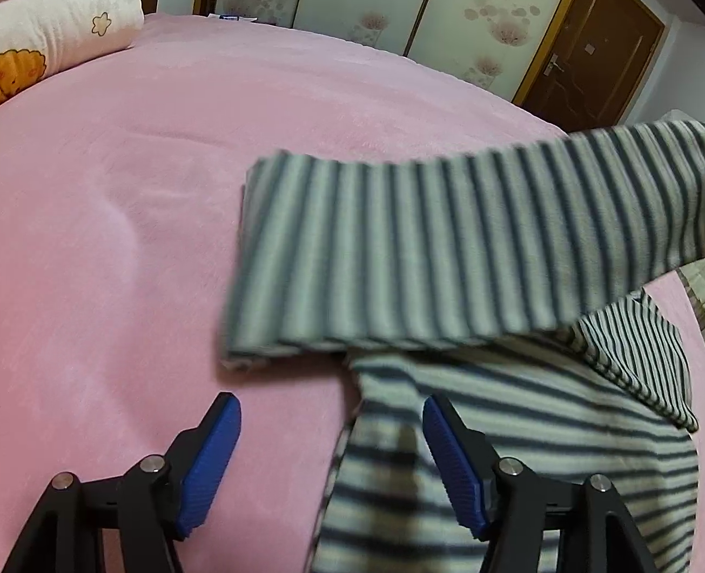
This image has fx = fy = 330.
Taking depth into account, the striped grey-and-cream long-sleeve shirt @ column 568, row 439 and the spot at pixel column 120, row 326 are 24.5 cm apart.
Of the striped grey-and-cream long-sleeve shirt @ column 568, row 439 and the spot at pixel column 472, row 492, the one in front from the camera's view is the spot at pixel column 472, row 492.
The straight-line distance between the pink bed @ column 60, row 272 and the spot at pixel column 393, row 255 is 18.5 cm.
